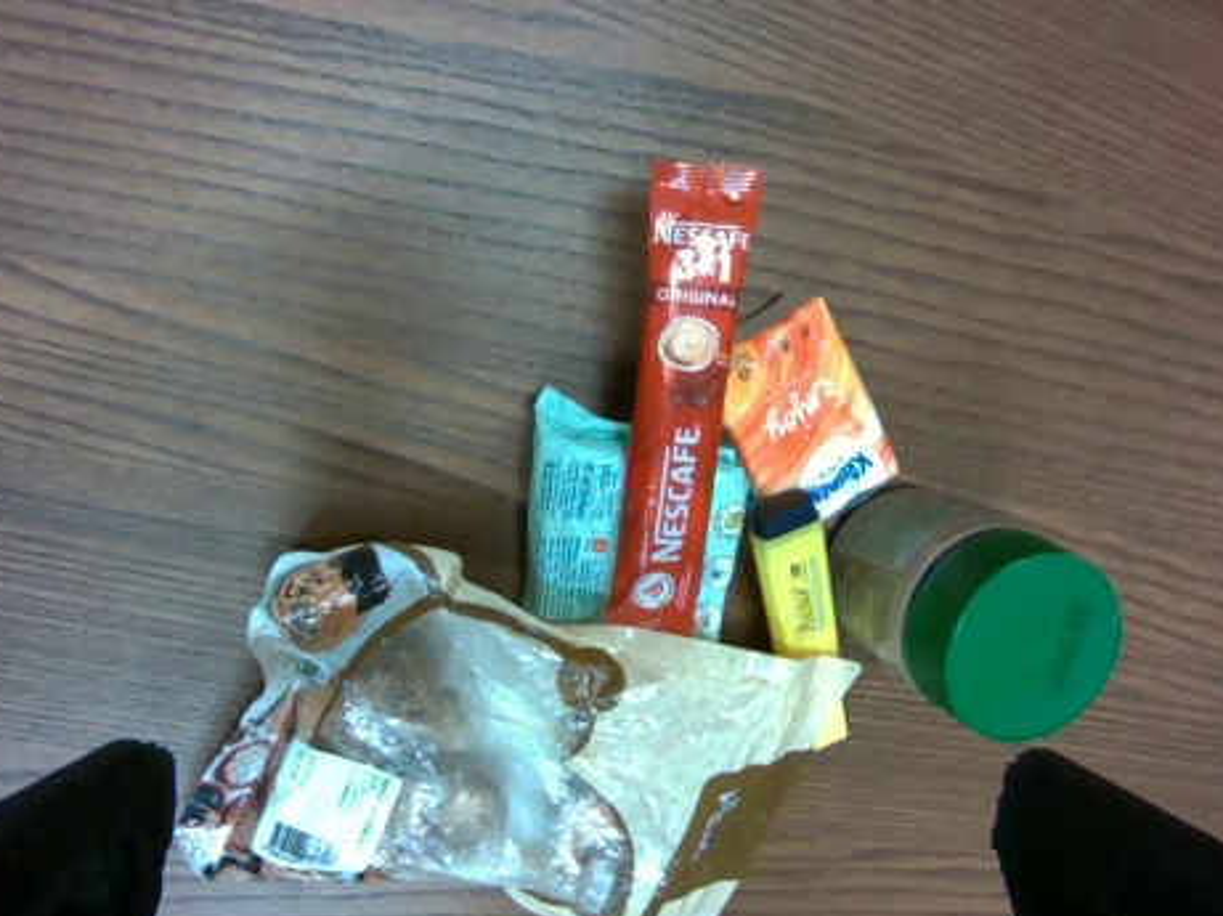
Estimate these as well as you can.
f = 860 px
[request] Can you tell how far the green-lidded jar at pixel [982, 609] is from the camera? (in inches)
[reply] Approximately 10.3 in.
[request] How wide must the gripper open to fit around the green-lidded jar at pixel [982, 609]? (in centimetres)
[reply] I'd put it at 6.2 cm.
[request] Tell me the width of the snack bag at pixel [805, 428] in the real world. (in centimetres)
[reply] It measures about 5.0 cm.
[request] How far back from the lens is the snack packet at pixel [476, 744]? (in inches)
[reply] Approximately 11.6 in.
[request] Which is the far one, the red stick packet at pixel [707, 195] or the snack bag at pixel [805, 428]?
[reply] I'd go with the snack bag.
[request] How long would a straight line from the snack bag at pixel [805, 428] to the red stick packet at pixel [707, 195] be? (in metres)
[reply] My estimate is 0.092 m.
